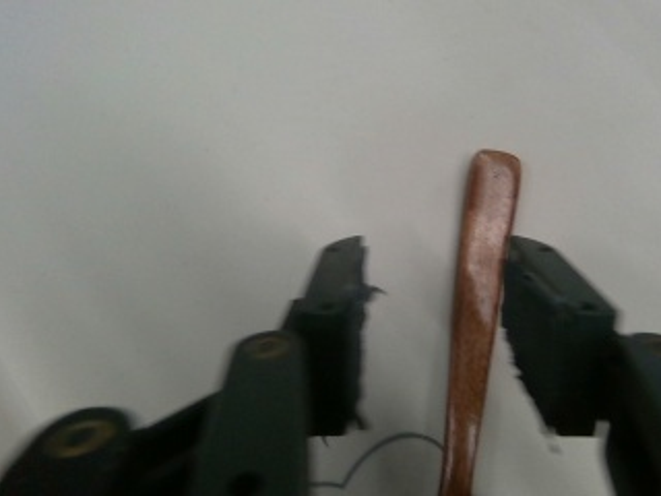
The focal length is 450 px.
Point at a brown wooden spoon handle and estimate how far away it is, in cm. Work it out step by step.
Position in the image: (482, 311)
Edges: (453, 320), (495, 327)
Size in pixels = sqrt((495 - 453)**2 + (327 - 320)**2) = 43 px
Real size ~ 1.3 cm
Depth = focal length * real size / size in pixels = 450 * 1.3 / 43 = 13.6 cm
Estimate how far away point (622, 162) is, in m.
0.145
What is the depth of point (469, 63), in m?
0.153
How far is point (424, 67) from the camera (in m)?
0.154
